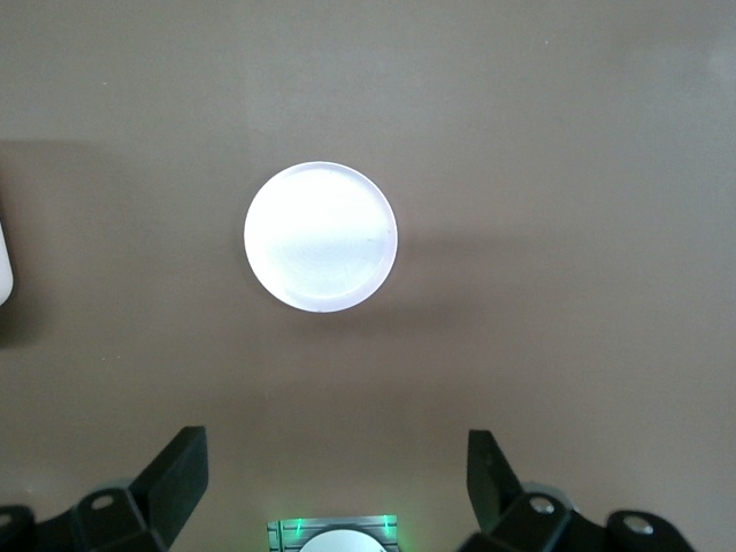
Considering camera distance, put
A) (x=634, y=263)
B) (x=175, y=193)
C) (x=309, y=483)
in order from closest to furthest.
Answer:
(x=175, y=193)
(x=634, y=263)
(x=309, y=483)

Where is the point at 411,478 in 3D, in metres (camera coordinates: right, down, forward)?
(0.060, 0.297, 0.655)

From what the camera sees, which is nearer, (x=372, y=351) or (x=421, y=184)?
(x=421, y=184)

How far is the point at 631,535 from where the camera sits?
93mm

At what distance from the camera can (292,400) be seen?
0.616 metres

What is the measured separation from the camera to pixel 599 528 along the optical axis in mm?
103

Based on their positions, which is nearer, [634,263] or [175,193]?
[175,193]

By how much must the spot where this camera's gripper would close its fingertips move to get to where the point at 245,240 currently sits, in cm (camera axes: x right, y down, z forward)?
(-14.0, -10.5, 37.3)

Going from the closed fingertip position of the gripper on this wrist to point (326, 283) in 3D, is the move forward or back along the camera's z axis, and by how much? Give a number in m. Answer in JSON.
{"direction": "forward", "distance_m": 0.404}

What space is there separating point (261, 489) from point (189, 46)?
0.595m

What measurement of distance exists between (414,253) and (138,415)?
0.443 meters

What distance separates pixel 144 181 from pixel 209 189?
0.258ft

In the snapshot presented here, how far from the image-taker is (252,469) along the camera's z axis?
25.32 inches

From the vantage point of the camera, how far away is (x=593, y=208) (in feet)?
1.831

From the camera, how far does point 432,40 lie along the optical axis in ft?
1.649

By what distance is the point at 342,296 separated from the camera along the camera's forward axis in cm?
56.8

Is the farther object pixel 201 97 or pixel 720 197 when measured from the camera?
pixel 720 197

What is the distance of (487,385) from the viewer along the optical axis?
61.8cm

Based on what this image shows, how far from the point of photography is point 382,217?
54.5 cm

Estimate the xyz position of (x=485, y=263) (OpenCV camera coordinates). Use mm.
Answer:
(148, -18, 573)

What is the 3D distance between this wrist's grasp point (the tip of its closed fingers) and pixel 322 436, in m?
0.499

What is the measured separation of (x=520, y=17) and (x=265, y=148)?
32.8cm

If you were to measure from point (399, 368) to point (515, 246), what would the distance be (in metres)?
0.223

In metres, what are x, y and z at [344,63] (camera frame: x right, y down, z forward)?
(-0.030, -0.245, 0.506)

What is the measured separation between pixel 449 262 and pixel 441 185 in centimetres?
9.8

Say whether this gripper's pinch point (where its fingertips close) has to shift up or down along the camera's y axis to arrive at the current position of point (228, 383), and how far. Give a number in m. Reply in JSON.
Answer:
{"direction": "down", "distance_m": 0.084}

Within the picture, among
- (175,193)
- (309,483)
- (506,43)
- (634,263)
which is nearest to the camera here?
(506,43)
